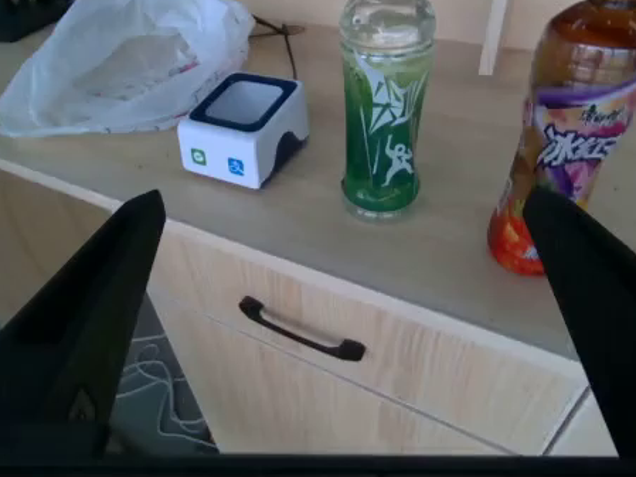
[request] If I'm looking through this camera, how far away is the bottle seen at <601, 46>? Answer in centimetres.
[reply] 23.5
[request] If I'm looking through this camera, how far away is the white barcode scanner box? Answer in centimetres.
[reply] 42.7
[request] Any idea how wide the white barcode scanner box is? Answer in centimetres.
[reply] 12.5
